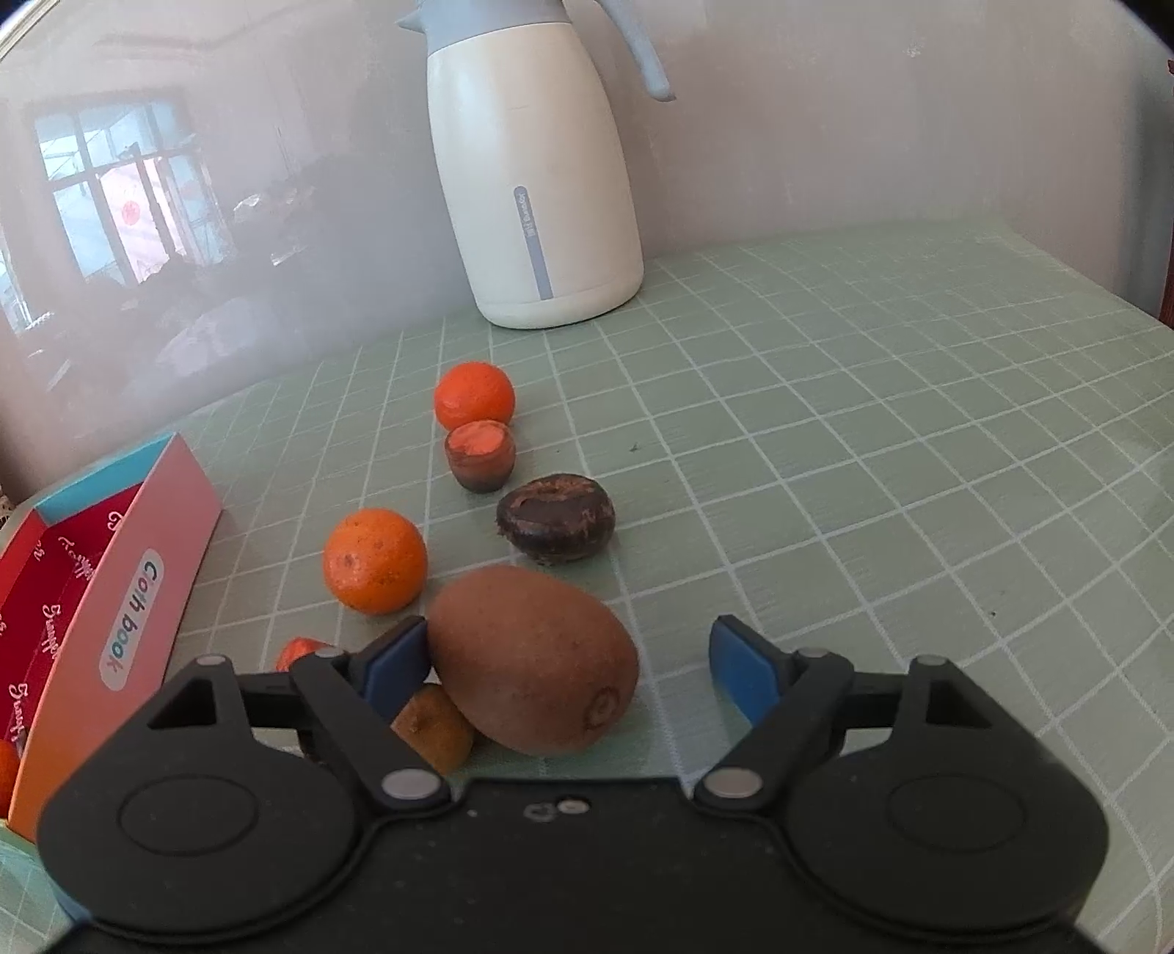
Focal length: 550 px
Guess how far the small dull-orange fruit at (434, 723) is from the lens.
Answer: 13.1 centimetres
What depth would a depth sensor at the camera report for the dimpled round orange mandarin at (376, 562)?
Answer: 17.5 centimetres
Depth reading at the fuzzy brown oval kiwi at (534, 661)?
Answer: 11.8 centimetres
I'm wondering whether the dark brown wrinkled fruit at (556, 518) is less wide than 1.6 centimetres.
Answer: no
